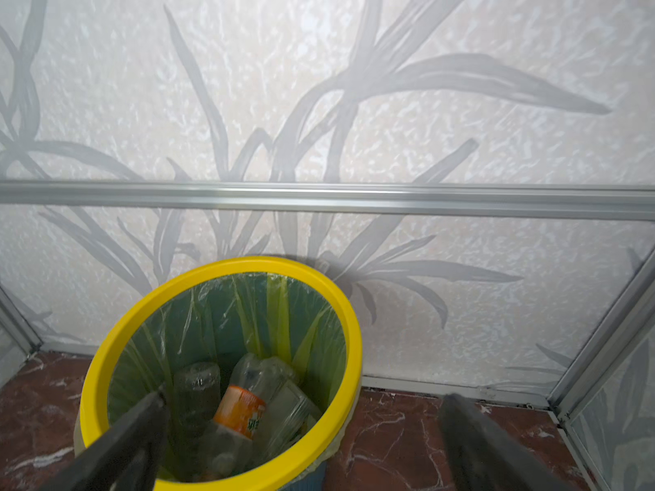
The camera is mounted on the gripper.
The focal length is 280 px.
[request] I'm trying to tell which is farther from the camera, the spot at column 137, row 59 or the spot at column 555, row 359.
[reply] spot at column 555, row 359
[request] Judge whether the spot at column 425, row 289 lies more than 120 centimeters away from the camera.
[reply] no
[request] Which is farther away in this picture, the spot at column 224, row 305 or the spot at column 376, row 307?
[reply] spot at column 376, row 307
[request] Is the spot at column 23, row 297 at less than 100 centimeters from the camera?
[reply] yes
